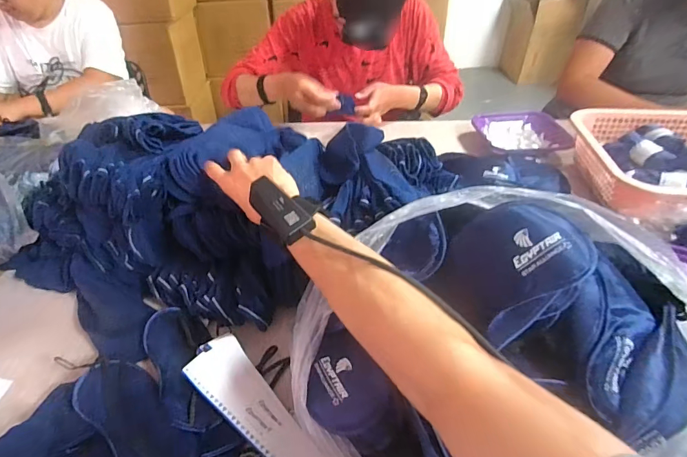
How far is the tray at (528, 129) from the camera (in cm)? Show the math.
Edge pixels: (477, 132), (565, 130)
Actual size ≈ 21.2 cm
Size in pixels = √((565 - 477)² + (132 - 130)²) = 88 px
Focal length ≈ 400 px
Depth = focal length · actual size / size in pixels = 400 · 21.2 / 88 = 96.4 cm
